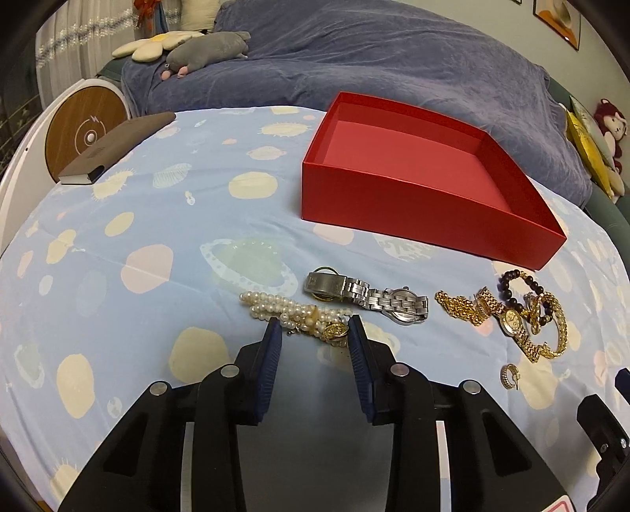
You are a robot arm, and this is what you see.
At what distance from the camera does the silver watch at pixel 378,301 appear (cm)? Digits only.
13.9
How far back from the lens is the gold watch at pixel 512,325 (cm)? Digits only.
13.0
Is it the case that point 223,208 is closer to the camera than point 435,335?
no
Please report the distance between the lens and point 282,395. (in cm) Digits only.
10.7
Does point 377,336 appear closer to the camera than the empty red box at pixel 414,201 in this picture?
yes
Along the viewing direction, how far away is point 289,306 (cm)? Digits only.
13.2
